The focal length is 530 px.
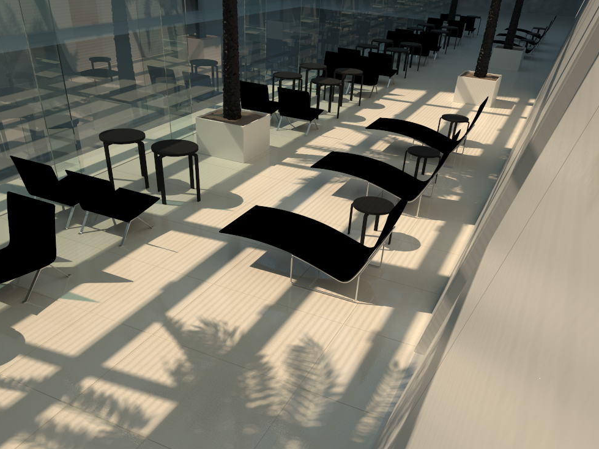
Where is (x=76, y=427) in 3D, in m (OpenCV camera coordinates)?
(-1.82, 1.64, 4.13)

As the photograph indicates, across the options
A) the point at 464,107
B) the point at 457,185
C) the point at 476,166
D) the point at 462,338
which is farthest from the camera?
the point at 464,107

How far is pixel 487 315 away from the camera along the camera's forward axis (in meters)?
1.18

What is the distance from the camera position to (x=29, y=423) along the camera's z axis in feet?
13.6

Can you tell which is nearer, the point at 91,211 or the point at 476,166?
the point at 91,211

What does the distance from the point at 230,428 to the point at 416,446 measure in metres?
3.36

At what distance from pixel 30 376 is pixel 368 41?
58.0ft

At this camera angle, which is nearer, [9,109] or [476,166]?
[9,109]

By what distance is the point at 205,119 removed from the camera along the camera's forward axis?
1003cm

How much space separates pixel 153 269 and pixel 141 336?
1.34 meters

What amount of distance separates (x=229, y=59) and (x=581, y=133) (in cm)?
912

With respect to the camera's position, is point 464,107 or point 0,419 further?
point 464,107

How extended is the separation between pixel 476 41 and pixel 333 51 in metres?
11.7

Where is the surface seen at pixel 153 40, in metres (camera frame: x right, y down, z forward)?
(-2.49, -3.07, 9.83)

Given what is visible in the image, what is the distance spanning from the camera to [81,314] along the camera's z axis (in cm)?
555

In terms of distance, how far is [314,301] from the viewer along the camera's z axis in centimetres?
600

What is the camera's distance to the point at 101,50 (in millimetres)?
8793

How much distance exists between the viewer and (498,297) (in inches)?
46.1

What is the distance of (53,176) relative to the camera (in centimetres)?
703

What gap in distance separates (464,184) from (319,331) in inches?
207

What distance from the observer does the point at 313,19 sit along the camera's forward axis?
14.7 meters

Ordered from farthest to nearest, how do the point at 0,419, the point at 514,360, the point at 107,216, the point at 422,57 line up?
the point at 422,57, the point at 107,216, the point at 0,419, the point at 514,360

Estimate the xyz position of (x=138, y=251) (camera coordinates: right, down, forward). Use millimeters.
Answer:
(-2048, 349, 6844)
